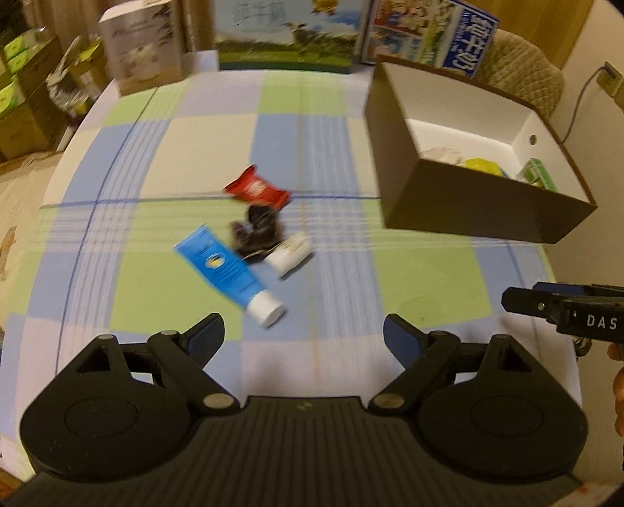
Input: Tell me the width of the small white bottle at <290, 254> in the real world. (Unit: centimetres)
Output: approx. 2.9 centimetres
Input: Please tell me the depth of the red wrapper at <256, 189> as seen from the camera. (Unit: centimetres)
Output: approx. 33.0 centimetres
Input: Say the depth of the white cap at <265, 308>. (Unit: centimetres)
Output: approx. 25.6 centimetres
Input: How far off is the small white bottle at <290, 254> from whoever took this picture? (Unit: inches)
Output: approx. 11.4 inches
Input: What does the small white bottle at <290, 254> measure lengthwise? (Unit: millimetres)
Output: approx. 49 millimetres
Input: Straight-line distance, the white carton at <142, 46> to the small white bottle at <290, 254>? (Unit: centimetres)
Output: approx. 46.8 centimetres
